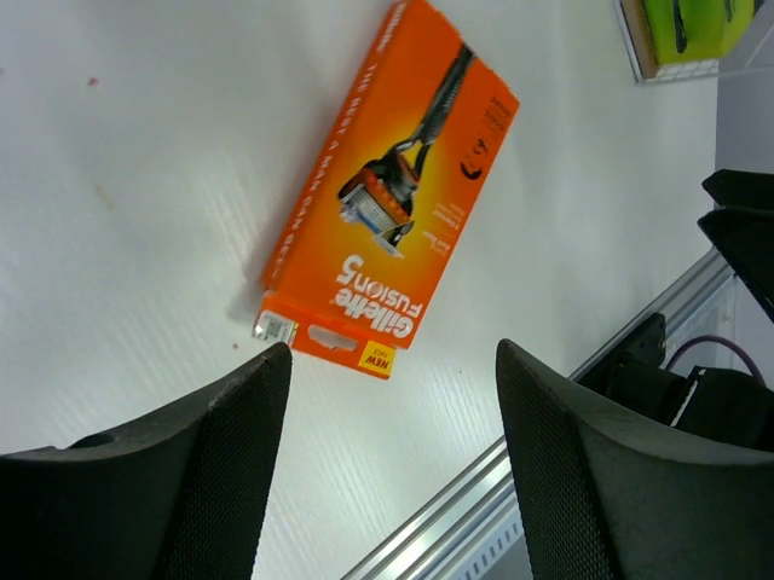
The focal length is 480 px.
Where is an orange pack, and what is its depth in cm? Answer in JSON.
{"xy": [358, 260], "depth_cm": 26.4}
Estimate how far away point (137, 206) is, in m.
0.215
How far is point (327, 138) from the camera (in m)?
0.257
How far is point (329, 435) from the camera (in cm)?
30.9
